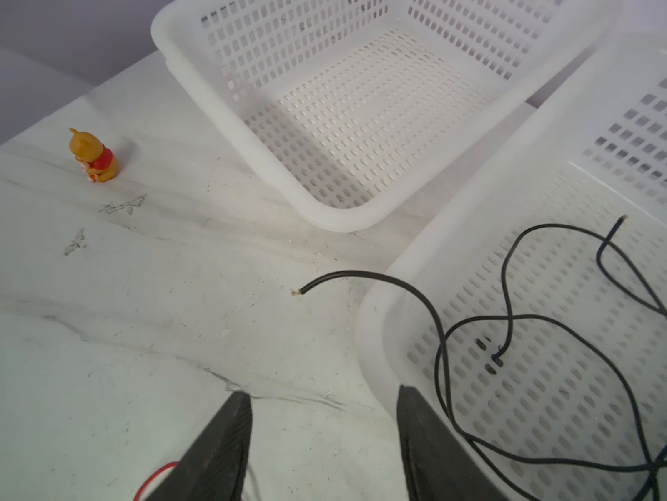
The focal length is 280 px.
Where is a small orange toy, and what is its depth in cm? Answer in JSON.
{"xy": [97, 160], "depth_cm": 28.4}
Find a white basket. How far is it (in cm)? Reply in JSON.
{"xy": [350, 94], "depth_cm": 33.8}
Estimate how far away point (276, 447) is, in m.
0.210
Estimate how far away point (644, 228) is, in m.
0.266
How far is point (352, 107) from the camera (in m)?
0.330
